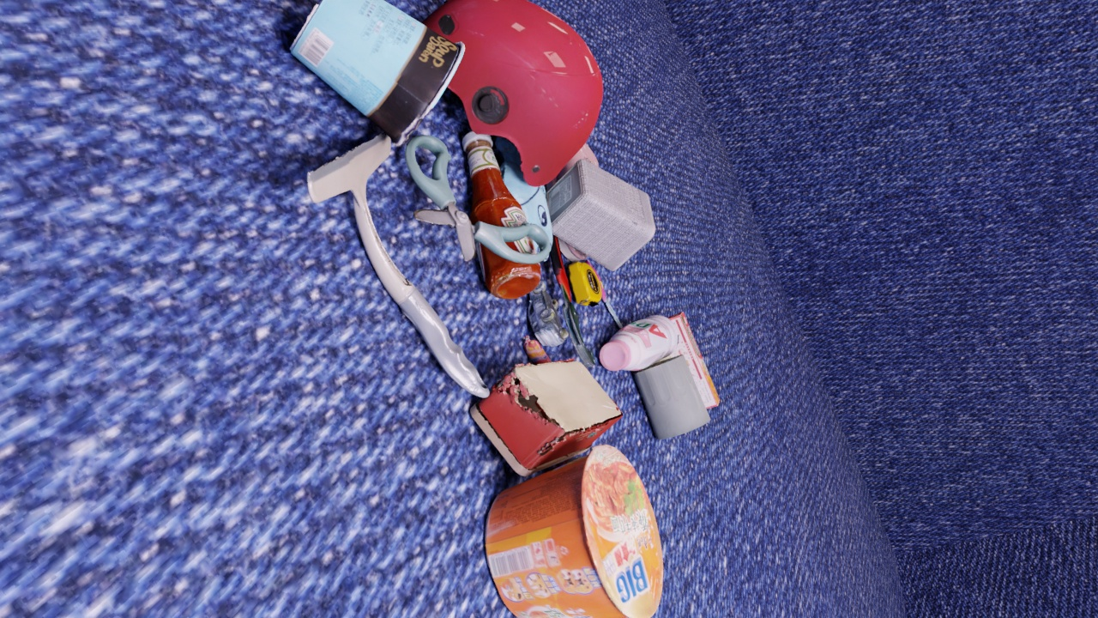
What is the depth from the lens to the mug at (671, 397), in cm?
116.6
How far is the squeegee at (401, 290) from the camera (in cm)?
68.0
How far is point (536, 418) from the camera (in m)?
0.739
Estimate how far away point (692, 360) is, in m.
1.226
